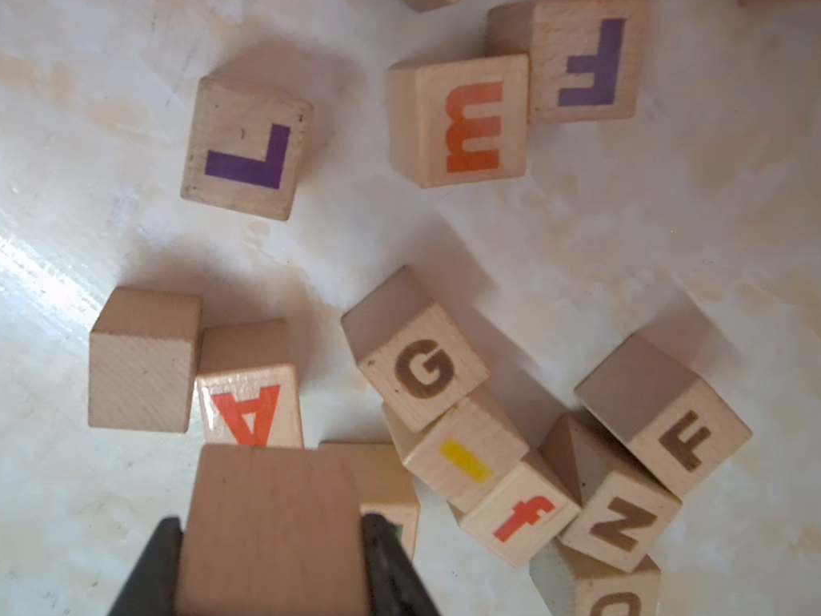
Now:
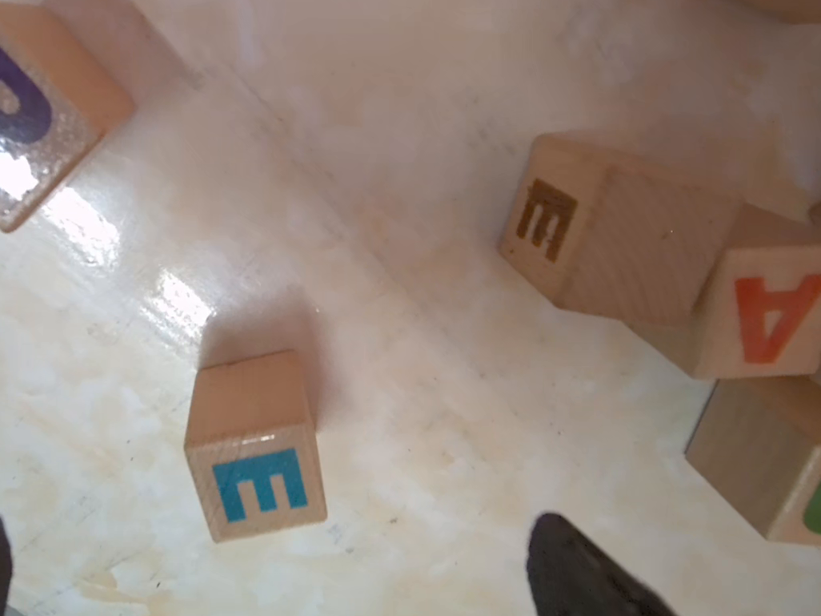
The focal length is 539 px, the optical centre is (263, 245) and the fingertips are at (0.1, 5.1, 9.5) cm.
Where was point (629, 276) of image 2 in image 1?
[131, 401]
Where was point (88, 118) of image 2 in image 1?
out of view
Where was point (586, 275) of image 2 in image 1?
[100, 404]
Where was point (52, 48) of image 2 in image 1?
out of view
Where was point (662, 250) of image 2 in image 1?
[146, 381]
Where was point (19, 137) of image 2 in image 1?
out of view
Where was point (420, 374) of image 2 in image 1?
[81, 468]
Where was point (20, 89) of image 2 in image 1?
out of view
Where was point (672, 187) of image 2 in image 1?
[136, 341]
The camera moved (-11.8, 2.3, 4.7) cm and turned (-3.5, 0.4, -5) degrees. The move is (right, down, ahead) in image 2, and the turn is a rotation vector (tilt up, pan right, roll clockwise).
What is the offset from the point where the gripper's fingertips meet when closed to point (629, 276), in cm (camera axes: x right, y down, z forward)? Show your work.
In image 1: (131, 401)
Lens distortion: small
Corrected for the turn = (131, 401) rotated by (3.5, -0.4, 5) degrees = (118, 354)
Shift in x = 118 - 629 = -511 px
Pixels from centre = 118 - 263 = -145 px
Depth = (focal length × move right - pixels from centre × move ahead) / shift = (539 × (-11.8) - (-145) × 4.7) / (-511) = (-6360.2 - (-681.5)) / (-511) = -5678.7 / (-511) = 11.1 cm
Right of the camera = (x - centre x) × depth / focal length = (629 - 263) × 11.1 / 539 = 7.5 cm
Down from the camera = (y - centre y) × depth / focal length = (276 - 245) × 11.1 / 539 = 0.6 cm
Offset = (right, down, depth) - fingertips = (7.5, 0.6, 11.1) - (0.1, 5.1, 9.5) = (7.4, -4.5, 1.6) cm
Is that point where the fingertips would close? no
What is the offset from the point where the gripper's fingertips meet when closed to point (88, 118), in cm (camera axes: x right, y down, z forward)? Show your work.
In image 1: out of view, so can't triangulate
Depth ≈ 9.9 cm
Right of the camera = (x - centre x) × depth / focal length = (88 - 263) × 9.9 / 539 = -3.2 cm
Down from the camera = (y - centre y) × depth / focal length = (118 - 245) × 9.9 / 539 = -2.3 cm
Offset = (right, down, depth) - fingertips = (-3.2, -2.3, 9.9) - (0.1, 5.1, 9.5) = (-3.3, -7.4, 0.4) cm
Is that point where the fingertips would close? no
